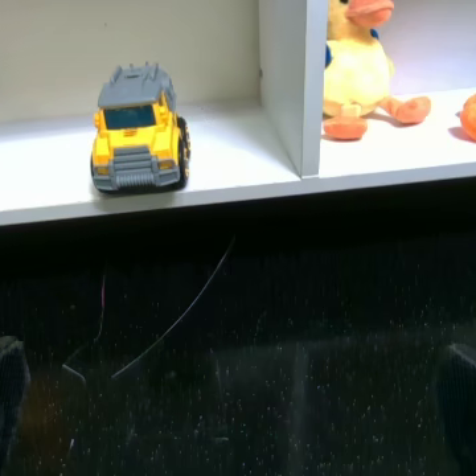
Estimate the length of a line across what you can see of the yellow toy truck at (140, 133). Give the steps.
True size ≈ 7.8 cm
Edge pixels: (140, 68), (140, 189)
Size in pixels = 189 - 68 = 121 px
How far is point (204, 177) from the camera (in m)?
0.309
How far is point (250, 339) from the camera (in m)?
0.307
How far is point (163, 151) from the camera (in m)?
0.246
